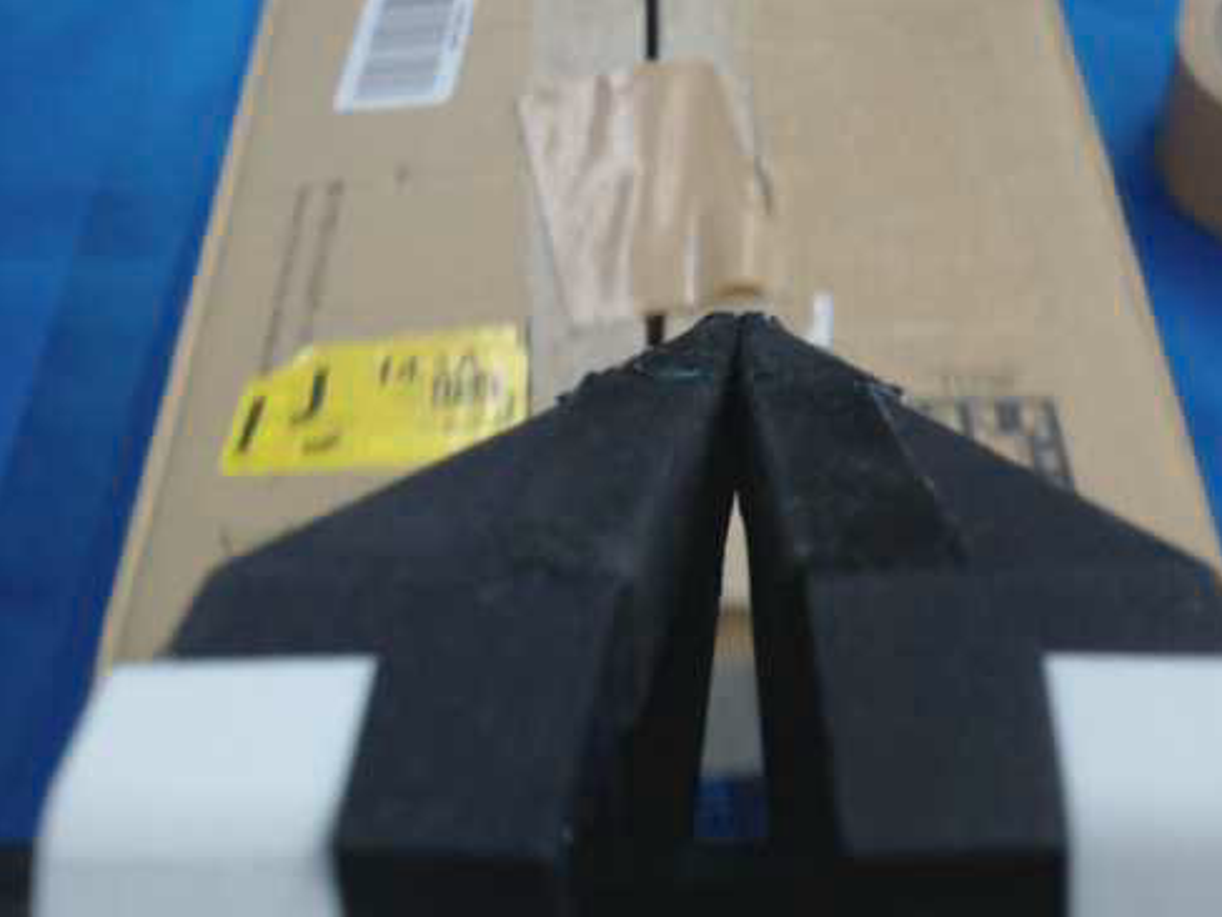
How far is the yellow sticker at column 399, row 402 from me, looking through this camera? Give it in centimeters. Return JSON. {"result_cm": 31.7}
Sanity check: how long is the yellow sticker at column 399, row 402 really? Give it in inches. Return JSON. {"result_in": 2.4}
